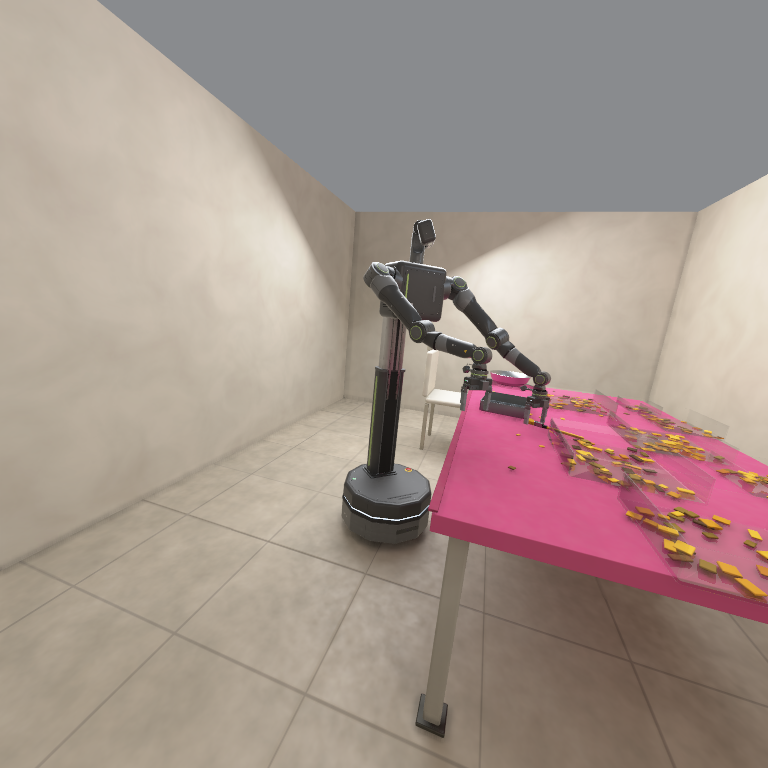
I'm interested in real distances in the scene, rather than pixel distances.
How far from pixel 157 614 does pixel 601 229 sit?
457.4cm

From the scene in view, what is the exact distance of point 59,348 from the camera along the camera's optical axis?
4.941 feet

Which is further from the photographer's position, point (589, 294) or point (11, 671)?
point (589, 294)

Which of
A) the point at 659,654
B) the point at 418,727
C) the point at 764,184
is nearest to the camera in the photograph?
the point at 418,727

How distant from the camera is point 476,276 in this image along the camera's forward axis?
12.798 ft

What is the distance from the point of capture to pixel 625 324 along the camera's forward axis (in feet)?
11.59

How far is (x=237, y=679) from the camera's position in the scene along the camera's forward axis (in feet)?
3.60

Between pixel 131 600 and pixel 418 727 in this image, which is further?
pixel 131 600

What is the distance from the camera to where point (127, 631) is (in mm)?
1220

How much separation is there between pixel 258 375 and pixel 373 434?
55.88 inches

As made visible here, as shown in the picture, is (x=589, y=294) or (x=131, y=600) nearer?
(x=131, y=600)

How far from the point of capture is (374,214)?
4137 mm

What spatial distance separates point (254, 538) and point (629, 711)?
1.67 m

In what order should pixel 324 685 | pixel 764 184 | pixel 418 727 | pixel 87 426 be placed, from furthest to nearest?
1. pixel 764 184
2. pixel 87 426
3. pixel 324 685
4. pixel 418 727

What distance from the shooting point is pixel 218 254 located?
7.456 feet

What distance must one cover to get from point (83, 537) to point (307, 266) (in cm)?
268.2

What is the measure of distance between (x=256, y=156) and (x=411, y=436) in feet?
9.01

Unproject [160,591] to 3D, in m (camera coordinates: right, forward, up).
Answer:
(-0.942, 1.396, -0.875)

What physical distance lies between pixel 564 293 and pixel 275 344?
311.6cm

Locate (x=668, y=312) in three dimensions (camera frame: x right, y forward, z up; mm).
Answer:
(2923, 3402, 735)

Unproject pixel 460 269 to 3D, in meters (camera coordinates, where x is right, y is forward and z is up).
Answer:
(0.911, 3.941, 1.363)

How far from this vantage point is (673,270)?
3331 millimetres

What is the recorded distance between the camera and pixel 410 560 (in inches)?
67.05
